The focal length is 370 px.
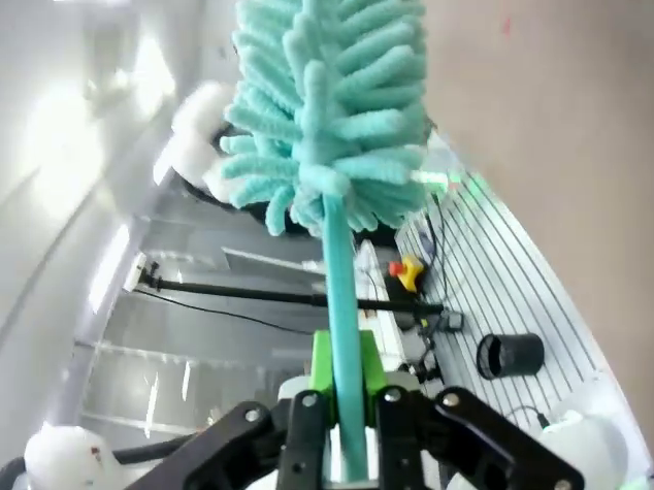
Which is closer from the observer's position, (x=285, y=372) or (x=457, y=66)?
(x=457, y=66)

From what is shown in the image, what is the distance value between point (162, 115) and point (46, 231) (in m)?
2.518

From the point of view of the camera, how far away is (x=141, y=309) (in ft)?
9.883

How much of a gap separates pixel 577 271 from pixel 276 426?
40.5 centimetres

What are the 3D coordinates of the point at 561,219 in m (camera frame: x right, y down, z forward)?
(0.292, -0.033, 0.397)

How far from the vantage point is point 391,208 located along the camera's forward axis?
0.157m

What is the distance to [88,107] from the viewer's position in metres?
2.237

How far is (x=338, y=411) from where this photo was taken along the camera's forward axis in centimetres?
11.7

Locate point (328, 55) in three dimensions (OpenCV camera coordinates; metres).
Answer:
(0.001, -0.074, 0.131)

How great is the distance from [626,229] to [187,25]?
5.206 metres

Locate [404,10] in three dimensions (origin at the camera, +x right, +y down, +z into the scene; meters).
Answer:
(0.033, -0.099, 0.133)

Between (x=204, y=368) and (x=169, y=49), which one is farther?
(x=169, y=49)

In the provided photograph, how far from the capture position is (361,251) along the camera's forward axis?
4.155 feet

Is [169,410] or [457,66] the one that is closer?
[457,66]

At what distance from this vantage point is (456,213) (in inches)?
35.61

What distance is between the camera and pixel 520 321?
630mm

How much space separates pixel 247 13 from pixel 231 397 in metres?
2.964

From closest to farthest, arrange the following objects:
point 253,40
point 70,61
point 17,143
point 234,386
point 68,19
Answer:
point 253,40
point 17,143
point 68,19
point 70,61
point 234,386

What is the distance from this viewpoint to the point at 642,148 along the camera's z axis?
272 millimetres

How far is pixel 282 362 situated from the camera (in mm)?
3117

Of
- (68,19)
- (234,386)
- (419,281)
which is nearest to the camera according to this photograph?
(419,281)

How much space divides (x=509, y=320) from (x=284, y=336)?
2.900 m

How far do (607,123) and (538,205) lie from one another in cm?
15.3
